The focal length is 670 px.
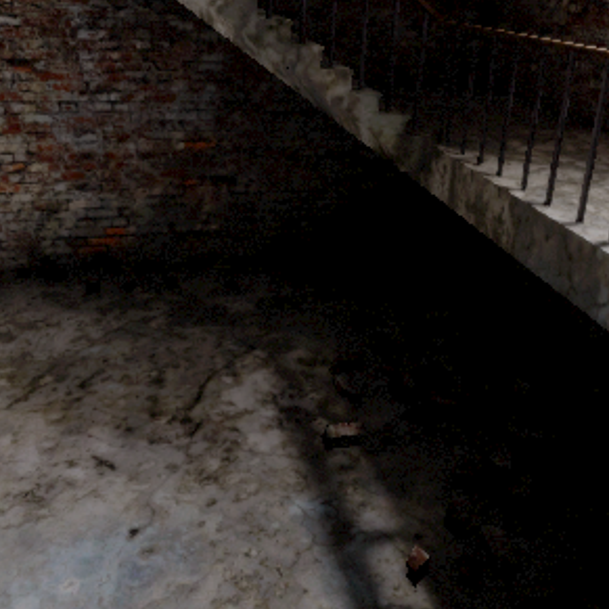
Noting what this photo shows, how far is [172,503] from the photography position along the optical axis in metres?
4.00

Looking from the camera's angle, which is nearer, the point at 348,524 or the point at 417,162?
the point at 348,524

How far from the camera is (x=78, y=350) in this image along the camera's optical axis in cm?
538

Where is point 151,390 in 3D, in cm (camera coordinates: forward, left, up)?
(494, 108, -57)

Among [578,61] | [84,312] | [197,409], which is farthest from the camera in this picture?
[84,312]

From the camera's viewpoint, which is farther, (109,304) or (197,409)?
(109,304)

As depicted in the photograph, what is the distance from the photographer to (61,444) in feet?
14.5

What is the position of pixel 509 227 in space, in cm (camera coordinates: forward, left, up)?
(354, -110, 43)

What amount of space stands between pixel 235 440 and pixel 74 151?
333 cm

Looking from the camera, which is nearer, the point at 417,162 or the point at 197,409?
the point at 417,162

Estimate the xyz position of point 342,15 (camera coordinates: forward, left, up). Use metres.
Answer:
(6.13, -0.36, 2.80)

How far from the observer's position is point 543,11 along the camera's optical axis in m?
5.59

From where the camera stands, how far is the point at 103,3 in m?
5.64

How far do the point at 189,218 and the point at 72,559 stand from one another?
3.79 meters

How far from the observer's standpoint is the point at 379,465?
4.32 m

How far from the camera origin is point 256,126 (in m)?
6.45

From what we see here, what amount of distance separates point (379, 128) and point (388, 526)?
238 centimetres

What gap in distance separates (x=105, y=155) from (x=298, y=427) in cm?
333

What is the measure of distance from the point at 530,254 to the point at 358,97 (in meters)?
1.53

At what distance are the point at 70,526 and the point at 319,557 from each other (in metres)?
1.35

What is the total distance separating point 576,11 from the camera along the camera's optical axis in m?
5.15

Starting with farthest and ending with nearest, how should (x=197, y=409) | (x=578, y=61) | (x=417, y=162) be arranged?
(x=578, y=61)
(x=197, y=409)
(x=417, y=162)

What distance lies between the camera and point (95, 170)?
6314mm
